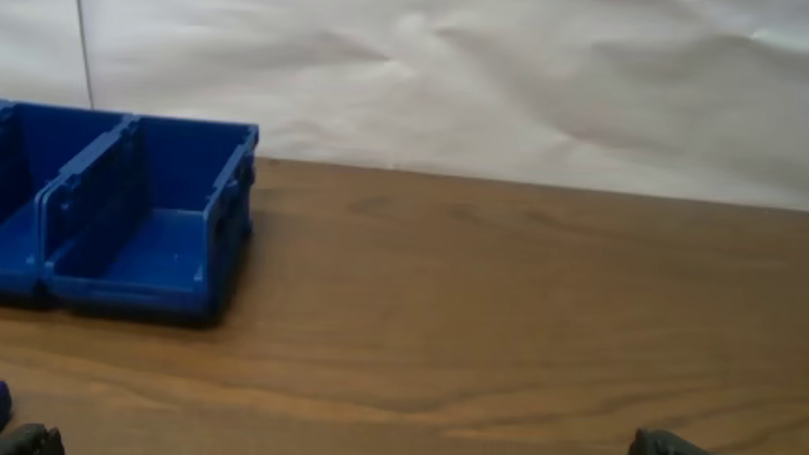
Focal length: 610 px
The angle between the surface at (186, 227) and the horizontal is 2°.
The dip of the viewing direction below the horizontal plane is 28°.
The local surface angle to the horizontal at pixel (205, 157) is 90°.
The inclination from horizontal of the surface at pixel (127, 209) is 87°.
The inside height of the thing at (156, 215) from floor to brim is 3.1 in.
